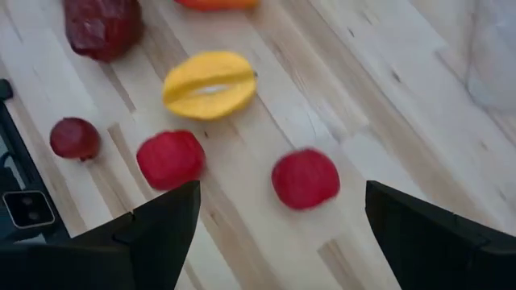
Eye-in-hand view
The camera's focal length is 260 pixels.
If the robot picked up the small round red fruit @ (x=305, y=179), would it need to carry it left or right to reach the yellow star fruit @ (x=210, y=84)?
left
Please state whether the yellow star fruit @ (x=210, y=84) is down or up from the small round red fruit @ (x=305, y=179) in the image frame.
up
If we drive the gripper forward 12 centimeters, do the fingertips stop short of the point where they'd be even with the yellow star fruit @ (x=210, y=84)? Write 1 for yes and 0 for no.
1
